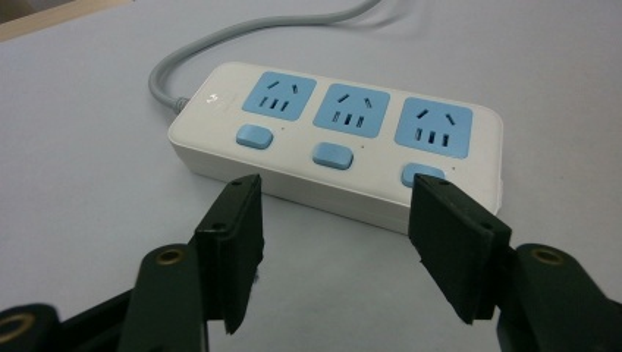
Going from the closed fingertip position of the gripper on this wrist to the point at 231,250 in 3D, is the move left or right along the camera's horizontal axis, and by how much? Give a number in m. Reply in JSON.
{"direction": "left", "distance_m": 0.027}

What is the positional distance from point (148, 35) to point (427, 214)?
0.955ft

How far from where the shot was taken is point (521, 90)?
0.210 meters

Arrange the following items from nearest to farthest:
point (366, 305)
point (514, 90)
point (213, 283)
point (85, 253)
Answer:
point (213, 283)
point (366, 305)
point (85, 253)
point (514, 90)

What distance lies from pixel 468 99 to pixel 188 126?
6.92 inches

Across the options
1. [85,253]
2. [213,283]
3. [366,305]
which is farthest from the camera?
[85,253]

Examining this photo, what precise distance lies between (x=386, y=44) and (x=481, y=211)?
0.671 feet

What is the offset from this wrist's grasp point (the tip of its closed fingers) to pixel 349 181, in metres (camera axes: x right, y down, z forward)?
(0.008, -0.005, 0.032)

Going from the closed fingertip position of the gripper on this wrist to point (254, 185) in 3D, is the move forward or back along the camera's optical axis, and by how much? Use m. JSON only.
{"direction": "back", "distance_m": 0.019}

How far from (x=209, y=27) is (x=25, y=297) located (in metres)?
0.234

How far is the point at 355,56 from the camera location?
0.242m

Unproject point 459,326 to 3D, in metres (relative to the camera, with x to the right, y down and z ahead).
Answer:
(0.064, 0.065, 0.136)

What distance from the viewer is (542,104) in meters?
0.202

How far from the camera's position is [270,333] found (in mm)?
139

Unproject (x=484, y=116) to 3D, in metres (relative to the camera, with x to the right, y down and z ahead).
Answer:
(0.088, -0.030, 0.160)

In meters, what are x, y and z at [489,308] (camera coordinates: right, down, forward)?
(0.042, 0.031, 0.074)

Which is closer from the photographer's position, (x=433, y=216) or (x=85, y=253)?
(x=433, y=216)

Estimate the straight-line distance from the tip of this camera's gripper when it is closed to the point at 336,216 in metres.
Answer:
0.057

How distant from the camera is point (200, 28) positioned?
0.919ft

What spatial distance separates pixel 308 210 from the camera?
0.564 feet

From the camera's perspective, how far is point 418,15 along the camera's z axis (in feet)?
0.876

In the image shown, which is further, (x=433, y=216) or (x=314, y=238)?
(x=314, y=238)

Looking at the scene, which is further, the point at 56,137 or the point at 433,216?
the point at 56,137

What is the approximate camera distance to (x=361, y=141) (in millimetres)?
157

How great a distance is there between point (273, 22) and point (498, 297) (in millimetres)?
266

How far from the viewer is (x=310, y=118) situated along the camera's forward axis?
6.61 inches

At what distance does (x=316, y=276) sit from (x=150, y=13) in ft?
0.968
